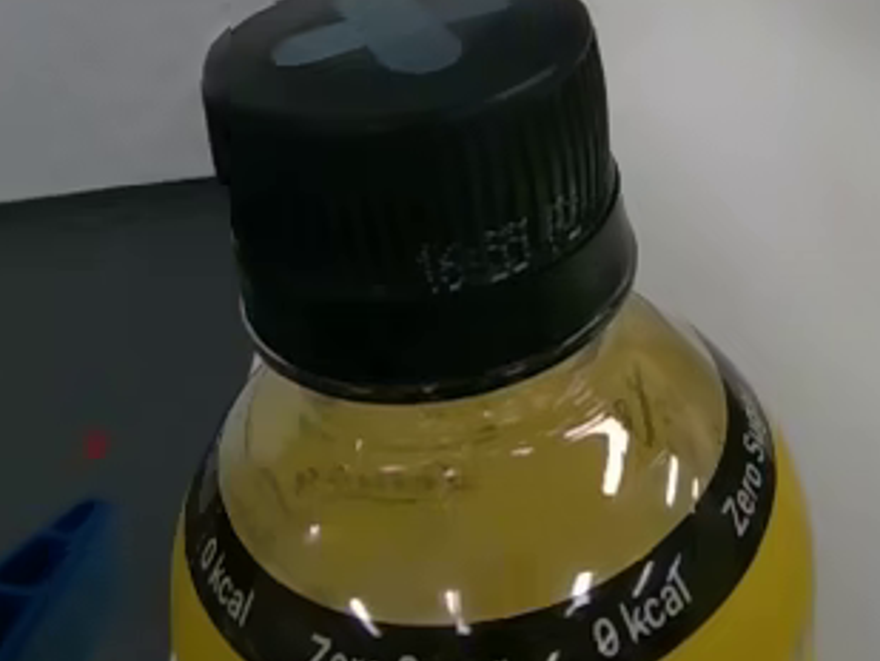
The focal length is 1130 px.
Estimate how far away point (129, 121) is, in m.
1.81
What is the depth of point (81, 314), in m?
1.65
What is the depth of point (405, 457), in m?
0.09
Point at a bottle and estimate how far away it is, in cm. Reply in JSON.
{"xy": [505, 636], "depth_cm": 8.4}
